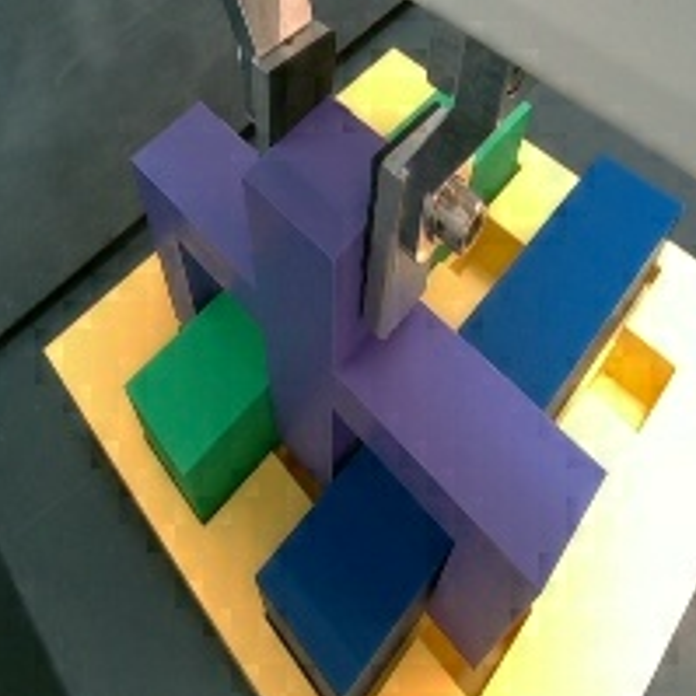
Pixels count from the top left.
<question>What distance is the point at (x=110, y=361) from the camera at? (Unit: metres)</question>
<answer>0.229 metres</answer>
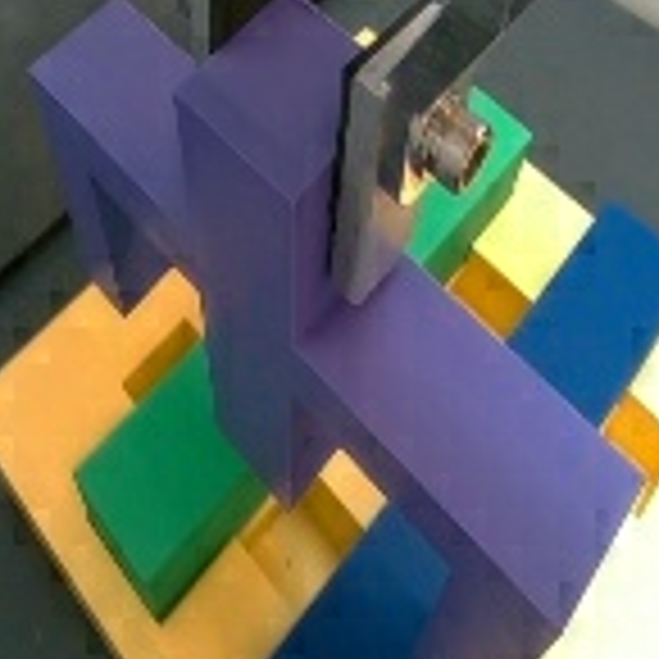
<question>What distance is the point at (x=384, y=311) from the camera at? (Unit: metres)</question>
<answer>0.152 metres</answer>
